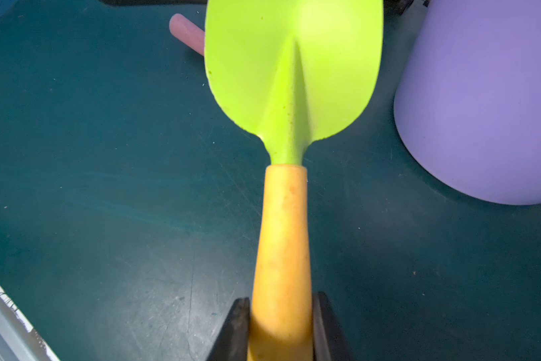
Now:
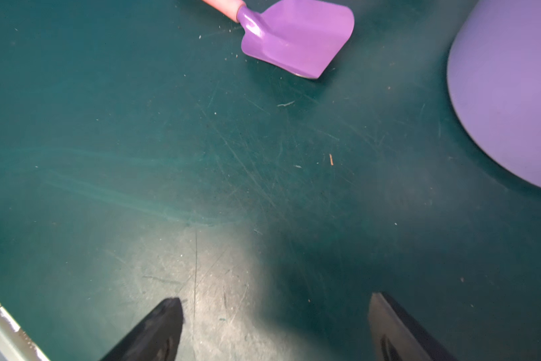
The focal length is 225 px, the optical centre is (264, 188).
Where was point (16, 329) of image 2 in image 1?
[29, 330]
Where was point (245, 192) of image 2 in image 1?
[236, 205]
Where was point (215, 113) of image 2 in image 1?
[213, 143]
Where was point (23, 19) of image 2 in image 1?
[59, 72]
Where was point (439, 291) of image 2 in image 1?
[397, 283]
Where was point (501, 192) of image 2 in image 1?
[442, 201]
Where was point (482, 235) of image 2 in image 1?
[429, 235]
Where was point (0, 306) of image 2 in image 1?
[16, 309]
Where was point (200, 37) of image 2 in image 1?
[203, 85]
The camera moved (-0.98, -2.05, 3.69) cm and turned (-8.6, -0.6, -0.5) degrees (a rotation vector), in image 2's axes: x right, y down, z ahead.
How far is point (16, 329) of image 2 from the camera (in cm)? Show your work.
Same point in image 1: (29, 330)
Lens distortion: small, but non-square pixels can throw off triangulation
Depth by eye: about 17.6 cm
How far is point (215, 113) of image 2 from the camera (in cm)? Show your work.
Same point in image 1: (213, 143)
Lens distortion: small
Corrected for the turn = (213, 143) rotated by (8.6, 0.6, 0.5) degrees = (214, 106)
Shift in y = 106 - 113 = -7 px, too small to triangulate
Depth by eye: about 19.9 cm
